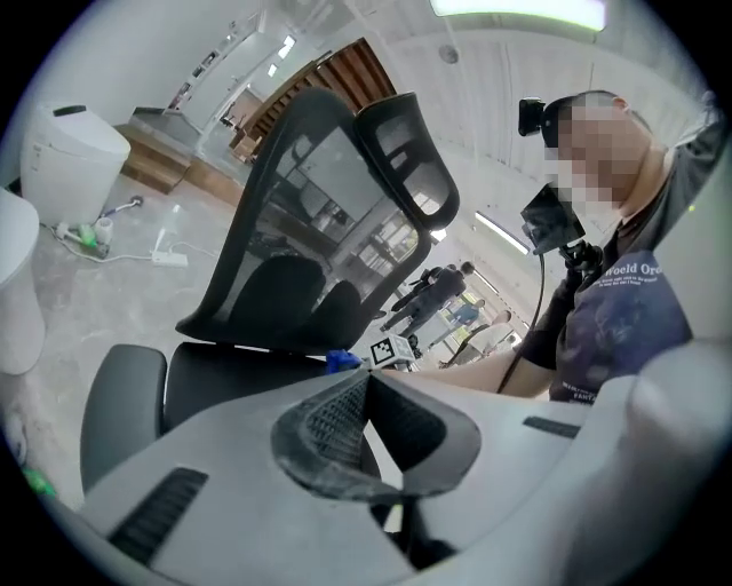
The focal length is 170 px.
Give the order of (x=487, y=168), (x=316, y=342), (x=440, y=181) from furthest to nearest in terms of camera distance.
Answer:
(x=487, y=168)
(x=316, y=342)
(x=440, y=181)

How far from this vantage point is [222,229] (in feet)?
4.178

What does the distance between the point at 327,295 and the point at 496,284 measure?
19.386 feet

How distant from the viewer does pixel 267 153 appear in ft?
0.667

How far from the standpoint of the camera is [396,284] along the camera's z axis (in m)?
0.544

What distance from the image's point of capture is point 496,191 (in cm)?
225.8

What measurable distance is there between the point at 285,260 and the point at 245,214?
4.32 inches

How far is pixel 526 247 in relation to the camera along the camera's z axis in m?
2.233

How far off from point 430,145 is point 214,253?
148.1 centimetres

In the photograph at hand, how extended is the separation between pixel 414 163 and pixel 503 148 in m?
2.467

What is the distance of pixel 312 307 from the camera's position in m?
0.411

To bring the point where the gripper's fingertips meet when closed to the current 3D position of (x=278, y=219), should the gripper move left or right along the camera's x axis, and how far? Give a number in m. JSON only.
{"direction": "left", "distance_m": 0.163}

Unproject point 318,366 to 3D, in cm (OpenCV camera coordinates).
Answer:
(-17.1, 26.9, 55.0)

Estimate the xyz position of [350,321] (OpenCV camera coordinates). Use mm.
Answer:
(-54, 99, 511)

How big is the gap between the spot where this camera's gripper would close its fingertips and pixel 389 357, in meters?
0.264

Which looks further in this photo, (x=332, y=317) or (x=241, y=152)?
(x=241, y=152)

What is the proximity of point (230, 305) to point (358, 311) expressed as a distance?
329mm

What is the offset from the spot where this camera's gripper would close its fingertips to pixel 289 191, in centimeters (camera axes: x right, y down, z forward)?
(-14.1, -21.7, 14.8)

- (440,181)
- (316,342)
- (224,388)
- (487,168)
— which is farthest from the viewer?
(487,168)

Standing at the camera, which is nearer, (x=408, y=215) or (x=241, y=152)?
(x=408, y=215)

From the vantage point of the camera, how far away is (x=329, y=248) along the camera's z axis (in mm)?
362

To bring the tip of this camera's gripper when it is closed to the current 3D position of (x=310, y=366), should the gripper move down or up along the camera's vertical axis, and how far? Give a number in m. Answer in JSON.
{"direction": "down", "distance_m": 0.210}

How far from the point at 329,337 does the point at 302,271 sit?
0.247m

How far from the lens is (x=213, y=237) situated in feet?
3.669

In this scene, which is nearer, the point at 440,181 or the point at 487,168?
the point at 440,181

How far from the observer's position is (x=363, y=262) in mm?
436

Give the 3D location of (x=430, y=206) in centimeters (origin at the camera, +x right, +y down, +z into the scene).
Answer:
(16.8, -22.1, 43.3)
